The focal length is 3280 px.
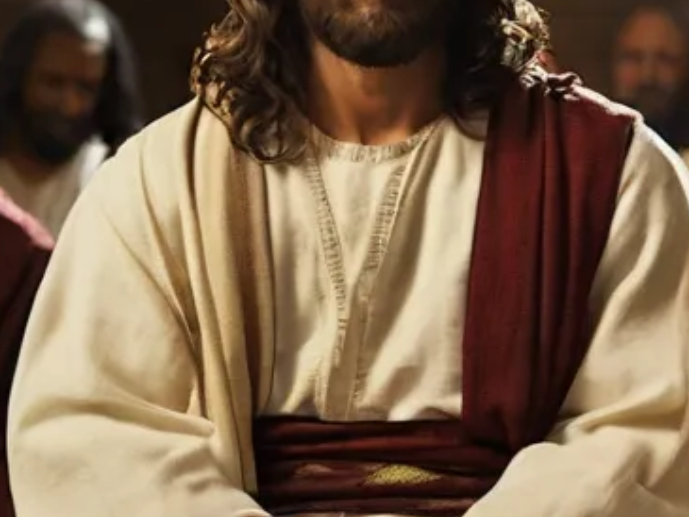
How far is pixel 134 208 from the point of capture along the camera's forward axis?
4.54 m

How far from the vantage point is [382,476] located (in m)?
4.45

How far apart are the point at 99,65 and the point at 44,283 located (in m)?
3.95

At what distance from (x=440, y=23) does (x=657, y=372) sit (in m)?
0.58

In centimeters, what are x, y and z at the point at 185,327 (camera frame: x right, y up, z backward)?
(-22, -9, -447)

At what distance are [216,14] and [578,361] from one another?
7823 mm

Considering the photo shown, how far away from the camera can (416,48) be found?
4.52m

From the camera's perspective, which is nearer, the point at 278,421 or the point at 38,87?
the point at 278,421

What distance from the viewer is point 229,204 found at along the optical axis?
4516 millimetres

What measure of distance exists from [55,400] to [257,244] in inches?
14.0

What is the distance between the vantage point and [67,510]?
4.35 metres

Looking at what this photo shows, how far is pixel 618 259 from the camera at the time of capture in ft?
14.7

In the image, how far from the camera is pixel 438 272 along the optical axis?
4.54m

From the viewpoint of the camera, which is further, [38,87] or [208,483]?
[38,87]

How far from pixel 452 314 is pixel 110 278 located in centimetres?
47

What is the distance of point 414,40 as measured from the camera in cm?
451

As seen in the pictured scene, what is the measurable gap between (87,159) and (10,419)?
12.5 ft

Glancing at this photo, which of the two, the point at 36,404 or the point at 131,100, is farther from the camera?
the point at 131,100

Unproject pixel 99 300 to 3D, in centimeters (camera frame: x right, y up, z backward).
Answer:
(-34, -6, -449)

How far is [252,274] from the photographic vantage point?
4.52 metres

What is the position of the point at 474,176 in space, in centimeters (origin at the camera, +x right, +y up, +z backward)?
(18, 11, -459)
